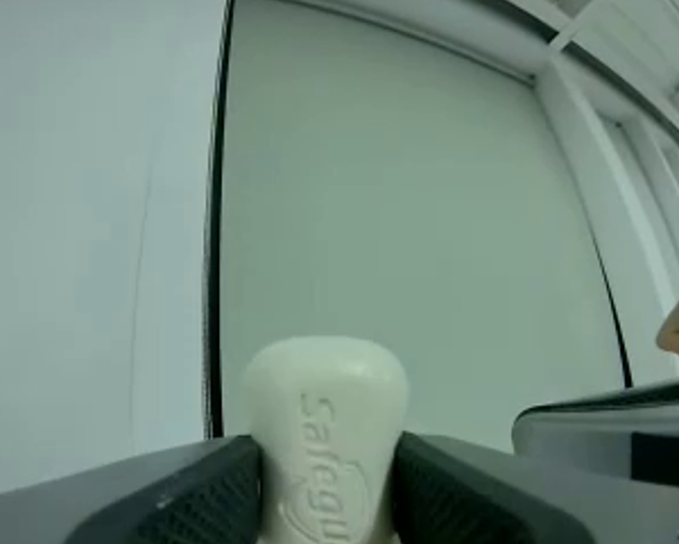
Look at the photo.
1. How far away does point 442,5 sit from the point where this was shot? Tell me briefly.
It's roughly 4.2 feet from the lens.
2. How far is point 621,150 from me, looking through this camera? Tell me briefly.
Its depth is about 6.3 feet.
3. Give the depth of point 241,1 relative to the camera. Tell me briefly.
Somewhere near 3.6 feet.
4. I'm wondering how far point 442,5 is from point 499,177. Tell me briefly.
Just about 2.8 feet.
